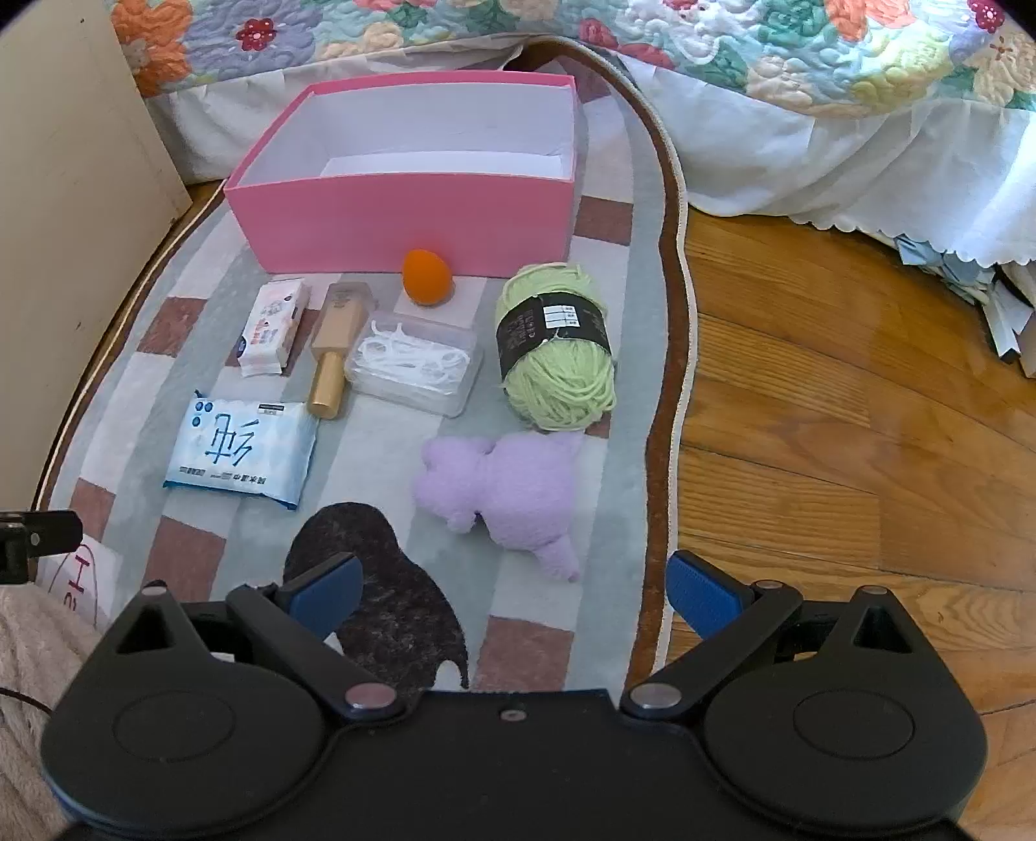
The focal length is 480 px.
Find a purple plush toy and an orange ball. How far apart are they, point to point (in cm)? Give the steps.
Purple plush toy: at (516, 480), depth ~ 27.6 cm
Orange ball: at (426, 273), depth ~ 34.8 cm
Difference in the image plane ~ 16.6 cm
Depth difference = 34.8 - 27.6 = 7.2 cm
Total distance = sqrt(difference in the image plane**2 + depth difference**2) = sqrt(16.6**2 + 7.2**2) = 18.1 cm
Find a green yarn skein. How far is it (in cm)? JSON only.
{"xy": [563, 383], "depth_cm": 28.0}
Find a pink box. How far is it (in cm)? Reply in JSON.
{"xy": [343, 202], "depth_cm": 31.4}
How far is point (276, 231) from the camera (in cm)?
34.0
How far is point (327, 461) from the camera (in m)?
0.32
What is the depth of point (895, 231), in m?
0.41
